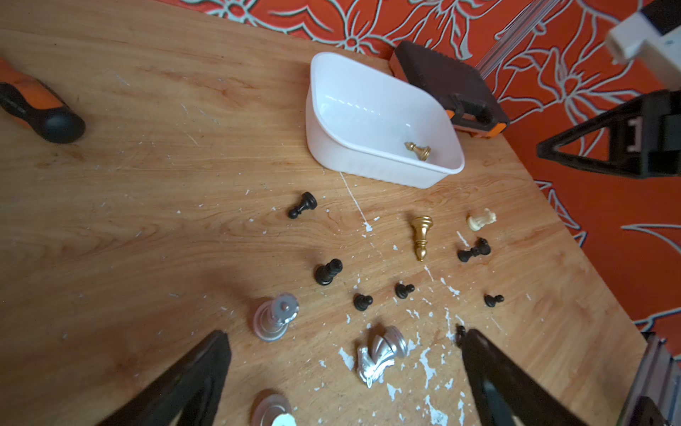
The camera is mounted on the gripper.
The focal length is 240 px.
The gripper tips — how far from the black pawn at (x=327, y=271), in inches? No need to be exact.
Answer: The fingertips are 5 in from the black pawn at (x=327, y=271).
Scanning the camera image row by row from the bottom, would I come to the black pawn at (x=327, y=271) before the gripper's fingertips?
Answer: No.
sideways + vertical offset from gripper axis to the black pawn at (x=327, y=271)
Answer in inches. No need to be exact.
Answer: The alignment correction needed for the black pawn at (x=327, y=271) in the gripper's frame is 1 in left and 3 in down.
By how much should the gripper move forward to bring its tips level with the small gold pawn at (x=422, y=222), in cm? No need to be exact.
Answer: Looks like 22 cm.
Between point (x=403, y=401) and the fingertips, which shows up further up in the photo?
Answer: In the photo, the fingertips appear further up.
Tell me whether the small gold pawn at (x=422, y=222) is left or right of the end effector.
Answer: Easy: right.
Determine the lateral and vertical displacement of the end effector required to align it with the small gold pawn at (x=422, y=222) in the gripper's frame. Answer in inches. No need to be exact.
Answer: Aligning the claw with the small gold pawn at (x=422, y=222) in the tool frame takes 4 in right and 3 in down.
